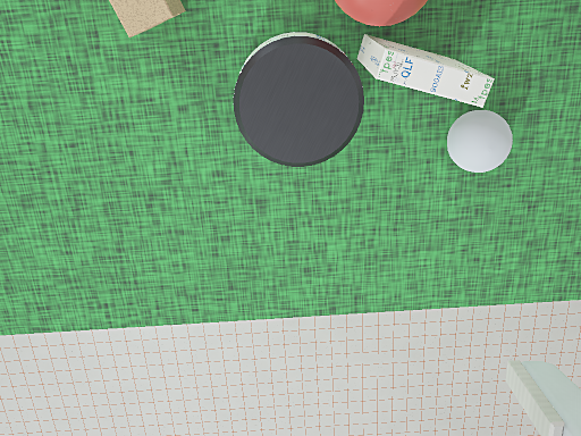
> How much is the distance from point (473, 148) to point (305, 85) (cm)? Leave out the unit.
11.8
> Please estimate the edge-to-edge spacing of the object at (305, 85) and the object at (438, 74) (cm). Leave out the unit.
0.5
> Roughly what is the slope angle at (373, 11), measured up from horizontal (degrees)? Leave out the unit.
50
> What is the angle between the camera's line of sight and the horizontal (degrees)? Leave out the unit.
67
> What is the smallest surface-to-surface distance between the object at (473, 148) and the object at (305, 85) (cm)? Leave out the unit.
6.4
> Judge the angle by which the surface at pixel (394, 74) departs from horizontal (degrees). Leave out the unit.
0
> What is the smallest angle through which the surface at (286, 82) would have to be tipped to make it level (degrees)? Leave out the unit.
0
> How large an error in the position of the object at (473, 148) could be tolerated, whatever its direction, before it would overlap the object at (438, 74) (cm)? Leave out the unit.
2.1
